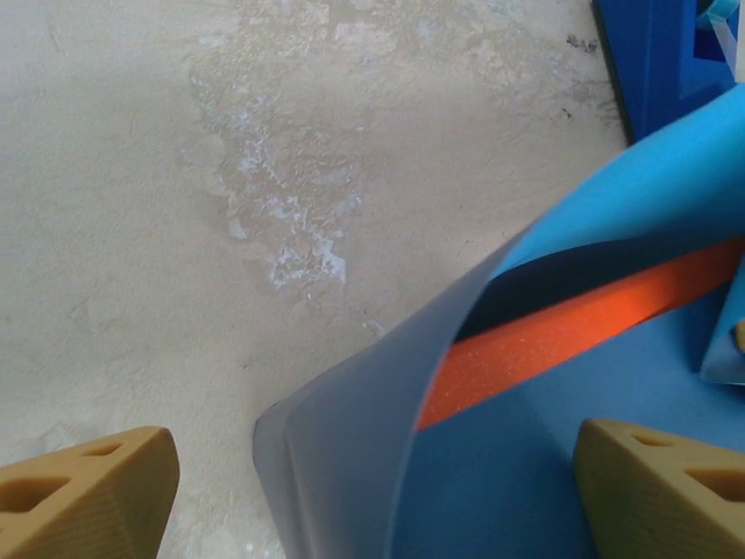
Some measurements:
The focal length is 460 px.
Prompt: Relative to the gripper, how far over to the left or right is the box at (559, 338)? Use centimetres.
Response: right by 4.1 centimetres

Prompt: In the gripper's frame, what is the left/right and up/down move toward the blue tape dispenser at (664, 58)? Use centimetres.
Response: right by 20.4 centimetres, then up by 7.1 centimetres

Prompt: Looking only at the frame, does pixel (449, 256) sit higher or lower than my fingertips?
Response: higher

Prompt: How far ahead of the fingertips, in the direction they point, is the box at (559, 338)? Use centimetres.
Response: around 1.5 centimetres

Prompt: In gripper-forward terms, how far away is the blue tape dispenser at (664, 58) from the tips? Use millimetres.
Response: around 281 millimetres

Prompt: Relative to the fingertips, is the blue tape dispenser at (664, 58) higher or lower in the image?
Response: higher

